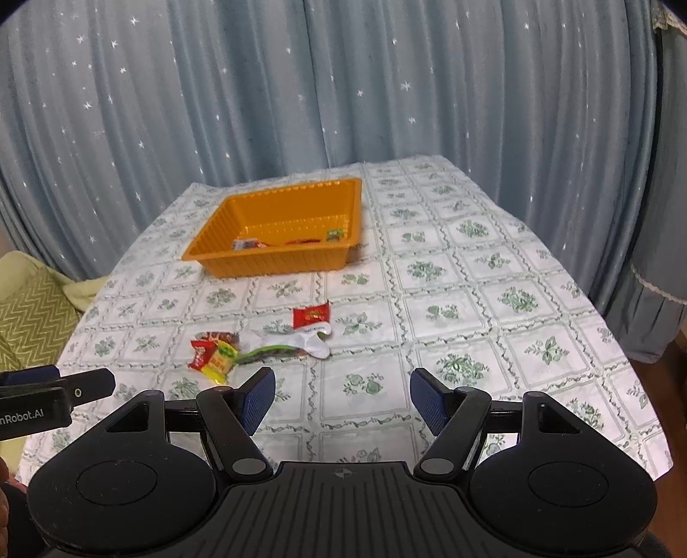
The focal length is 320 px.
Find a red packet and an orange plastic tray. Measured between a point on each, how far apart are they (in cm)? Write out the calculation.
Red packet: pixel (304, 316), depth ≈ 38.5 cm
Orange plastic tray: pixel (301, 212), depth ≈ 58.9 cm
Difference across the image ≈ 18.6 cm
Depth difference = 58.9 - 38.5 = 20.4 cm
Distance = sqrt(difference across the image^2 + depth difference^2) = sqrt(18.6^2 + 20.4^2) = 27.6 cm
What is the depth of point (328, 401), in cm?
30.2
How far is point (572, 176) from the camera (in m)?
0.941
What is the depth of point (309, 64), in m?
0.687
